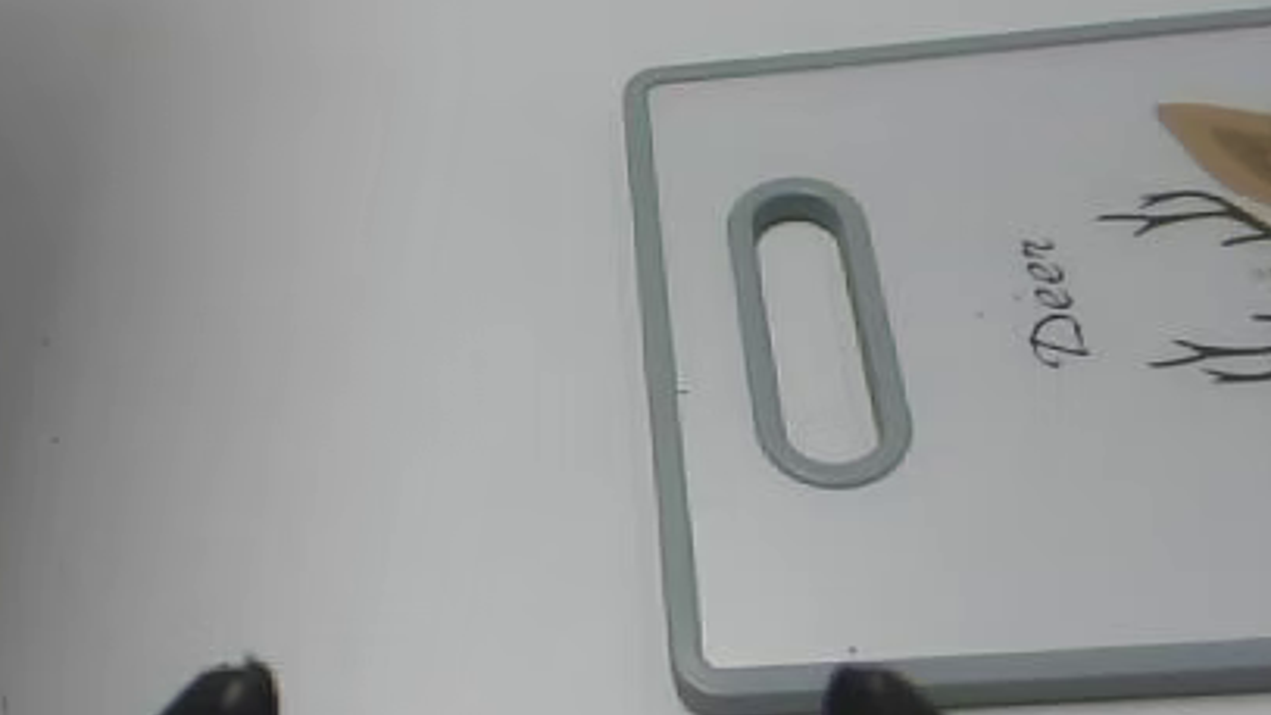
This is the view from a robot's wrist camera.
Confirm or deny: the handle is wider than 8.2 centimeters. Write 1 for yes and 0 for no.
0

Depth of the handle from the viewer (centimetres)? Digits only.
45.1

